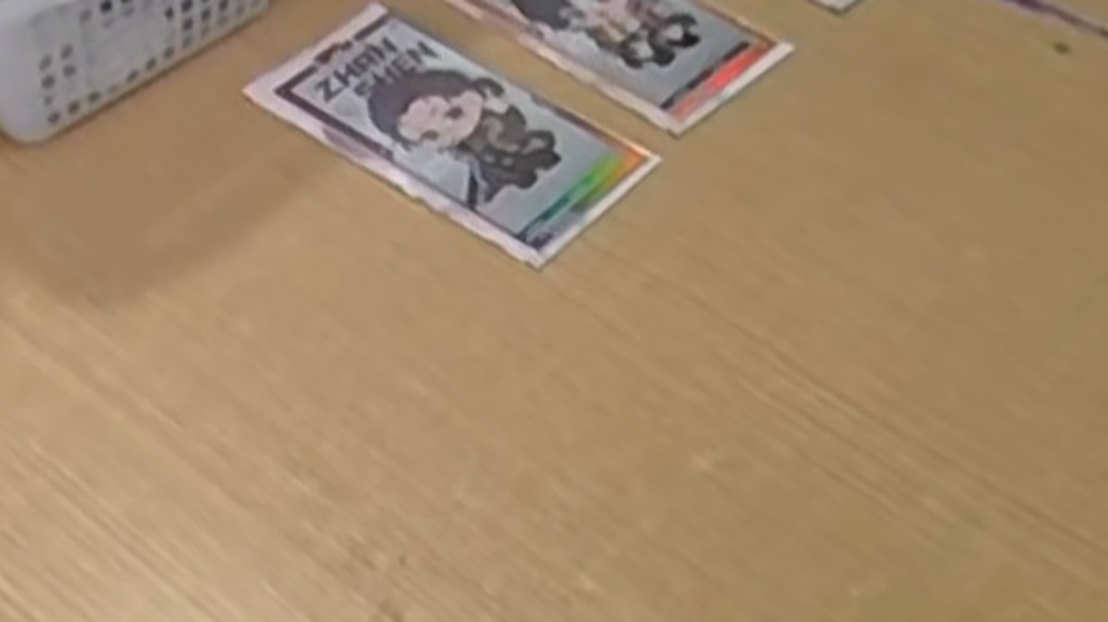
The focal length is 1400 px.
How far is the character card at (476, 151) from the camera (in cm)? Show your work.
Opposite edges: (296, 55), (598, 220)
Real size ≈ 14.5 cm
Size in pixels = √((598 - 296)² + (220 - 55)²) = 344 px
Distance = focal length × real size / size in pixels = 1400 × 14.5 / 344 = 59.0 cm
